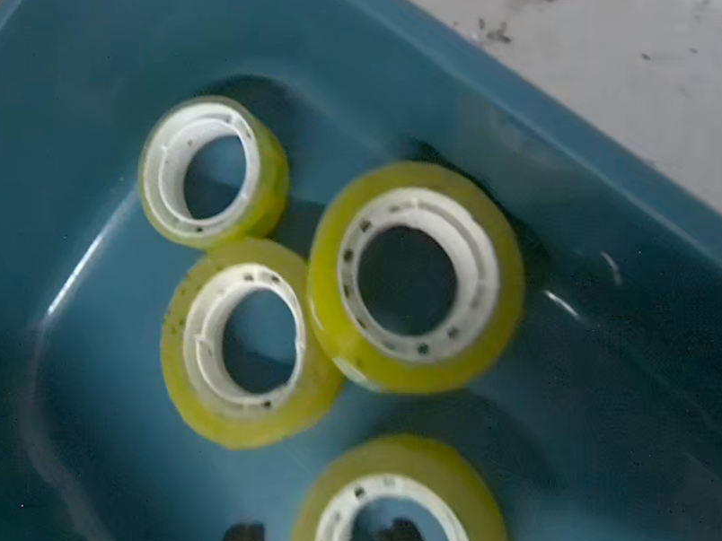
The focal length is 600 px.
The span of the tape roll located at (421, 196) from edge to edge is 45 mm.
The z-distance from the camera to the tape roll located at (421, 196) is 129 mm.
